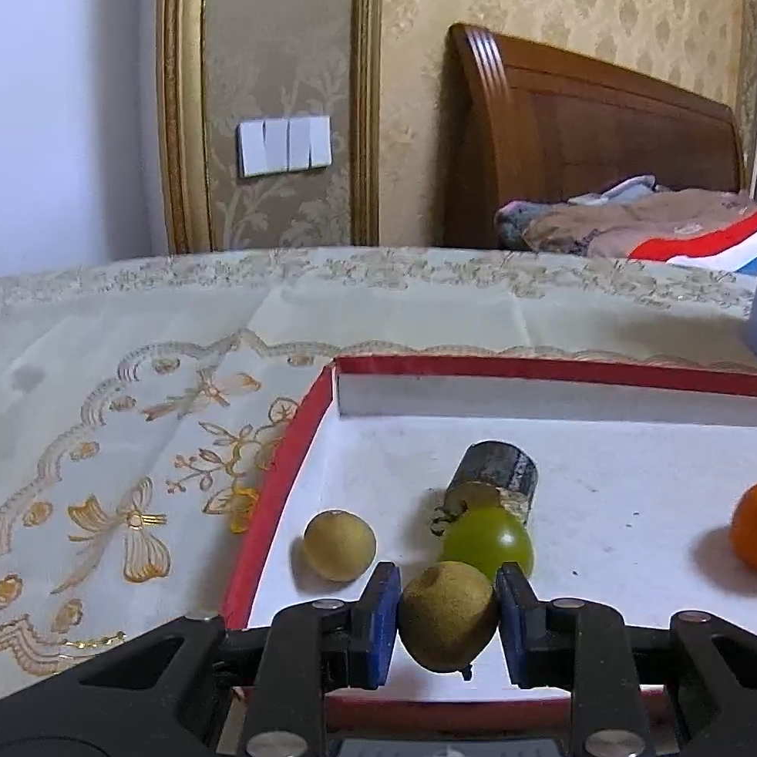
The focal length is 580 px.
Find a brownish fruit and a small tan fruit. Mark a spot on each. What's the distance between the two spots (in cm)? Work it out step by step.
Brownish fruit: at (447, 625), depth ≈ 12.7 cm
Small tan fruit: at (339, 544), depth ≈ 20.6 cm
Gap in the image plane ≈ 3.9 cm
Depth gap = 20.6 − 12.7 = 7.9 cm
Total distance = √(gap in the image plane² + depth gap²) = √(3.9² + 7.9²) = 8.8 cm
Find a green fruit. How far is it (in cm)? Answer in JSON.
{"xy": [488, 540], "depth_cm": 19.9}
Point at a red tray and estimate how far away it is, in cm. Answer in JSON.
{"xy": [281, 458], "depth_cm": 23.0}
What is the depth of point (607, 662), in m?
0.081
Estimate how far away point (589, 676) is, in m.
0.077
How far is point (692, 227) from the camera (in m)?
1.244
